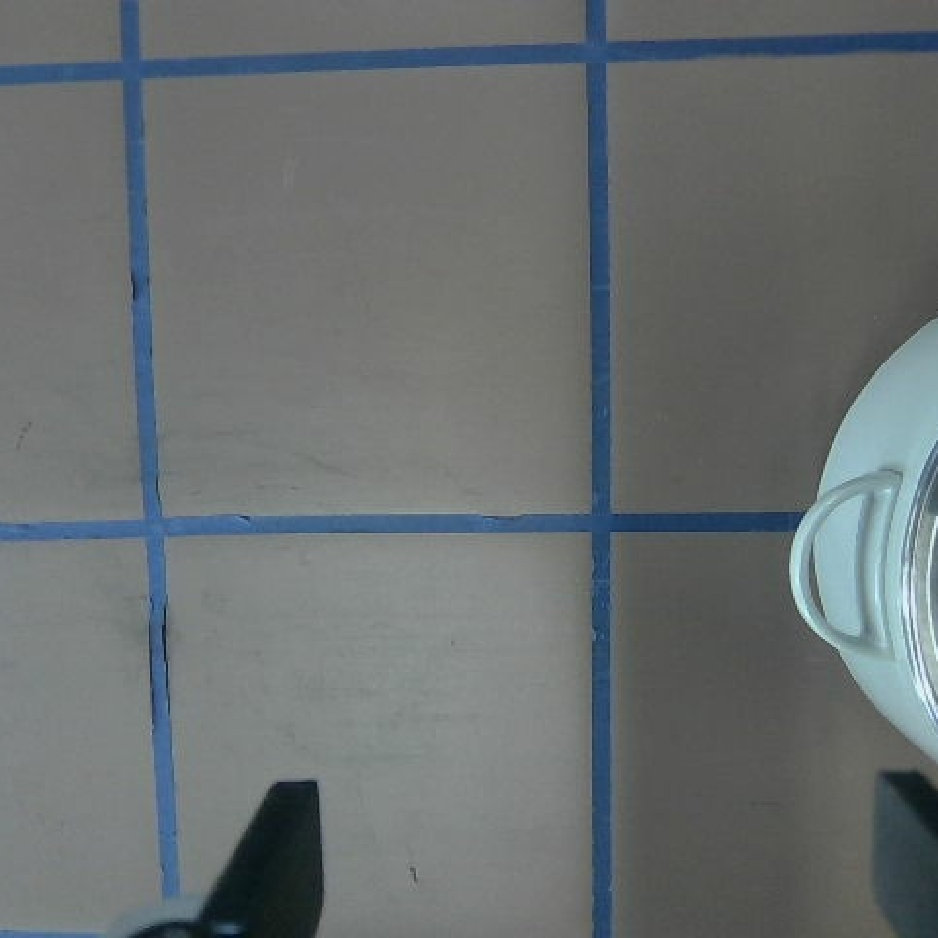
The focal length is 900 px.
**How far apart are the jaw tips and the pot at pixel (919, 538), in centimetres?**
22.0 centimeters

